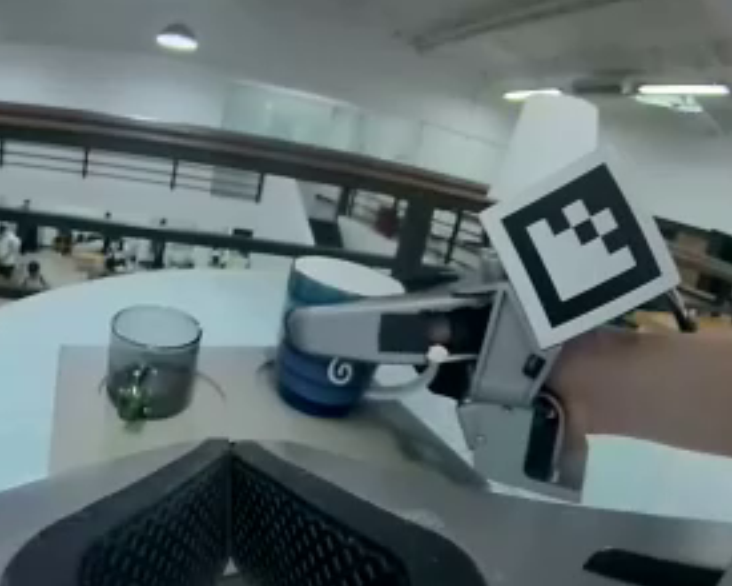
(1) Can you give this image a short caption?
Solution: Gripper at a blue mug beside a glass
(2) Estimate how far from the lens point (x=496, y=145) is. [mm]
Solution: About 7783 mm from the camera.
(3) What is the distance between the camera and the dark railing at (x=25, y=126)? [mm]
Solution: Somewhere near 536 mm.
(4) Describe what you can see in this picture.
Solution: A gripper with a black-and-white square marker is at a blue mug beside a clear glass on a pale table, with dark railings and a large bright indoor space with people behind.
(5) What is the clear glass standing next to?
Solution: The glass is next to a blue mug with a white swirl on it.
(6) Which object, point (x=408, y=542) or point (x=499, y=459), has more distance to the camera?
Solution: It would be point (x=499, y=459).
